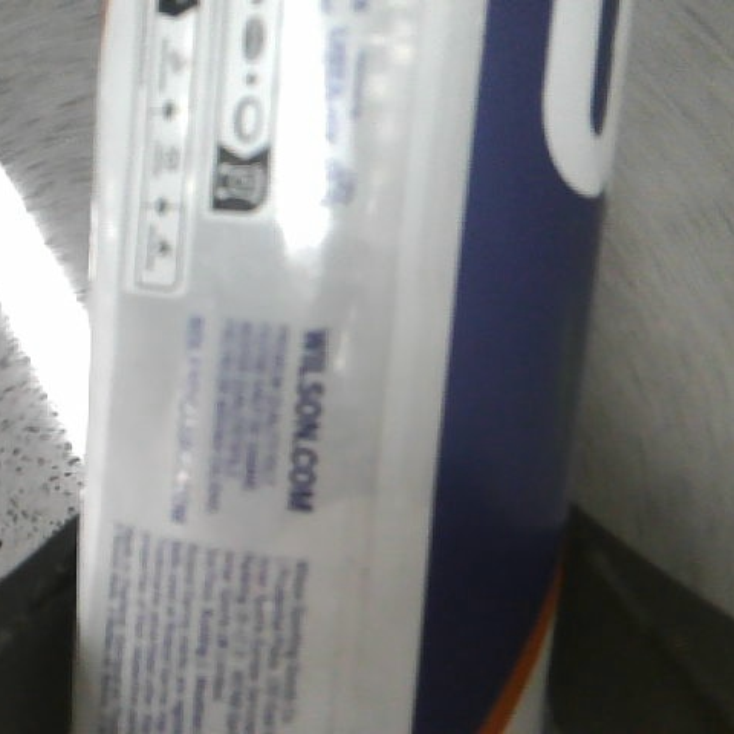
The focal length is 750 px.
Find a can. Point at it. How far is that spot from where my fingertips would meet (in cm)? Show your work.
Where the fingertips would meet: pixel (323, 556), depth ≈ 11.7 cm
Can: pixel (347, 207), depth ≈ 8.4 cm
Ahead = object depth - fingertip depth = 8.4 - 11.7 = -3.3 cm
Right of the fingertips ≈ 0.2 cm
Down from the fingertips ≈ -4.8 cm
Distance = √(ahead² + right² + down²) = √((-3.3)² + 0.2² + (-4.8)²) = 5.8 cm
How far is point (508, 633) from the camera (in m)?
0.08
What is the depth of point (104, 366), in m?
0.10
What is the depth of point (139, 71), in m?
0.09
